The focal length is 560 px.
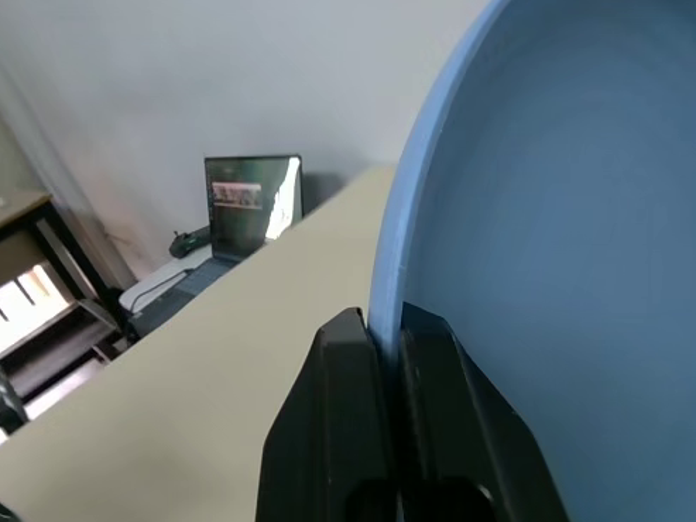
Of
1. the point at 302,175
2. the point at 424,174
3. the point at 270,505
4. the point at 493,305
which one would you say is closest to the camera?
the point at 270,505

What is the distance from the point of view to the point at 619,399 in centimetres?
15.6

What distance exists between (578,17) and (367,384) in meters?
0.102

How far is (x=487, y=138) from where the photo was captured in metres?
0.122

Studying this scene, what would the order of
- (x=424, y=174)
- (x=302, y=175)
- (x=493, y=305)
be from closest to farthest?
(x=424, y=174), (x=493, y=305), (x=302, y=175)

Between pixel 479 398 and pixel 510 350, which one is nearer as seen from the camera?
pixel 479 398

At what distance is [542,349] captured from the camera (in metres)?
0.138

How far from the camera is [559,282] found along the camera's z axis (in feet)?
0.462

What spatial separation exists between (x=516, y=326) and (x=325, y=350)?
71 millimetres

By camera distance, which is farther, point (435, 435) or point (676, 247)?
point (676, 247)

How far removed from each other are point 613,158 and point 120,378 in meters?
0.602

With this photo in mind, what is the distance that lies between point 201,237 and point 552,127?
1.097m

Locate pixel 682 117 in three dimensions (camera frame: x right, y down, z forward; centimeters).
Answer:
(9.3, -4.0, 15.8)

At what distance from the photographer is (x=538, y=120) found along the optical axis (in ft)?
0.431

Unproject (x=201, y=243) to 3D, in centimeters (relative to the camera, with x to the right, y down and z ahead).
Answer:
(-31.1, -3.7, 117.2)

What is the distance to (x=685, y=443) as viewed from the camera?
0.165 m

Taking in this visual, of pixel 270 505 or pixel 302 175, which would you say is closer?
pixel 270 505

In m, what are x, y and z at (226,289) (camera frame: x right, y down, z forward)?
(-0.156, 0.038, 0.713)

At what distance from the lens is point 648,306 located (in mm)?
162

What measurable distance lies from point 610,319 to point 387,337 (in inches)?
3.80

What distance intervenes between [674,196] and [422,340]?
0.400ft

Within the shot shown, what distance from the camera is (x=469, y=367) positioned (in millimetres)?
75

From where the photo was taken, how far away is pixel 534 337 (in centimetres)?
13.7
